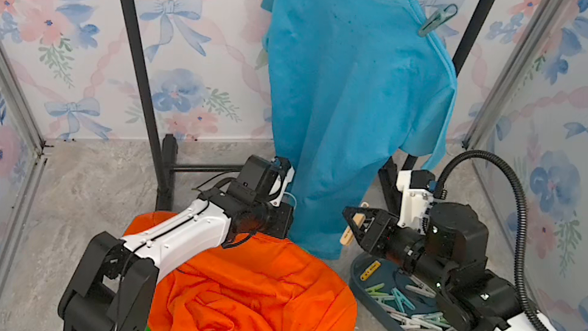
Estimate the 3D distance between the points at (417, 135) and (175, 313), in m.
0.519
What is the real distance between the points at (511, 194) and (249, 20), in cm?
67.4
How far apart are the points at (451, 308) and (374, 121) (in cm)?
31.3
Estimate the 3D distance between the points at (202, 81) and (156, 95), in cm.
12.4
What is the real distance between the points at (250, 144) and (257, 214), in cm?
48.6
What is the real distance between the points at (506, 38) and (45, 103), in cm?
112.7
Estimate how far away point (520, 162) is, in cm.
108.2
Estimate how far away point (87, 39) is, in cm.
103.6
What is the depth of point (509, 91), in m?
1.099
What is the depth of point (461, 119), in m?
1.271
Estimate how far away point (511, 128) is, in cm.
112.4
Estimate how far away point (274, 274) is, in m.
0.894
